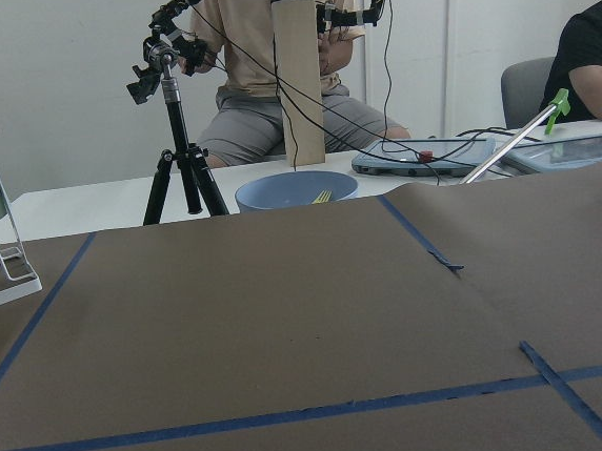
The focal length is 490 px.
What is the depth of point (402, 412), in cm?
30.8
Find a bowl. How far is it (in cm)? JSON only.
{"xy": [289, 188], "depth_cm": 85.1}
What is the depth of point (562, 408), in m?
0.296
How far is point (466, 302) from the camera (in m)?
0.414
